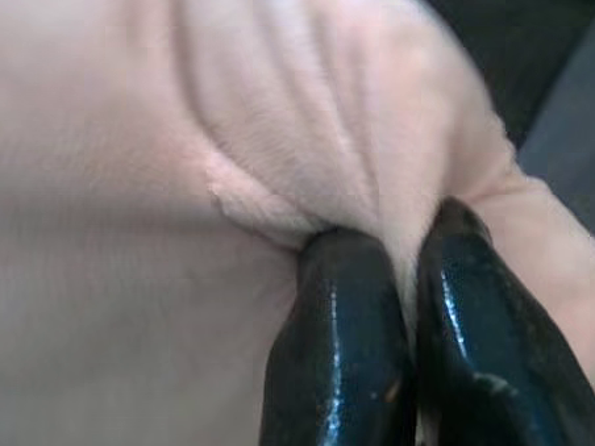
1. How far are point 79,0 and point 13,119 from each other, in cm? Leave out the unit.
2.2
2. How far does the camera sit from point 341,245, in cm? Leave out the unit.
7.2
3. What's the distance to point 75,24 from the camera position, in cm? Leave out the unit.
8.3
